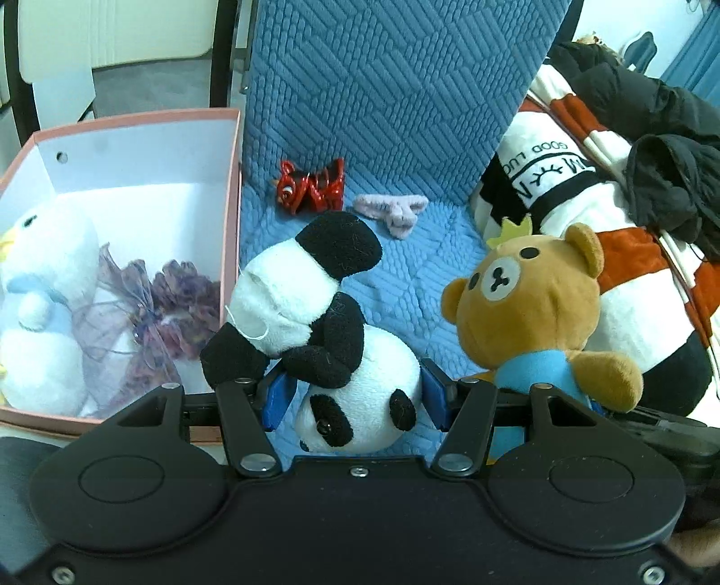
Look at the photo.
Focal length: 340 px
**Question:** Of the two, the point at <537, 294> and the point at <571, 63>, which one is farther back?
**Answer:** the point at <571, 63>

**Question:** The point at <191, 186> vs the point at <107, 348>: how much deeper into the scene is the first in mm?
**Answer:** about 156mm

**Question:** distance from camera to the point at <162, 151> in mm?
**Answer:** about 357mm

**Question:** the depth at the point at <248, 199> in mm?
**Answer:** about 418mm

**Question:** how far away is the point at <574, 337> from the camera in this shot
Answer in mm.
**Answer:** about 192mm

